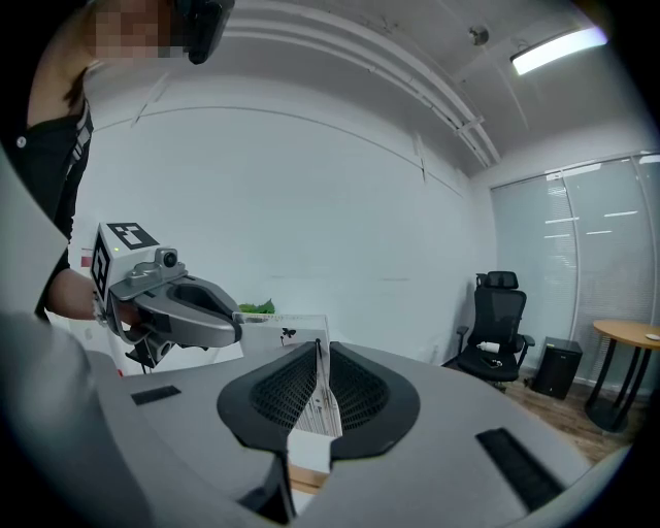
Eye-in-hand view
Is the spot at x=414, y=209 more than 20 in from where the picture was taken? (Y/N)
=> Y
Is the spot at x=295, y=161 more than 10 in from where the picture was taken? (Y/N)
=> Y
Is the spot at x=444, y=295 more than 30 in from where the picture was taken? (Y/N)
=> Y
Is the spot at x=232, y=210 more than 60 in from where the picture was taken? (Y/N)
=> N
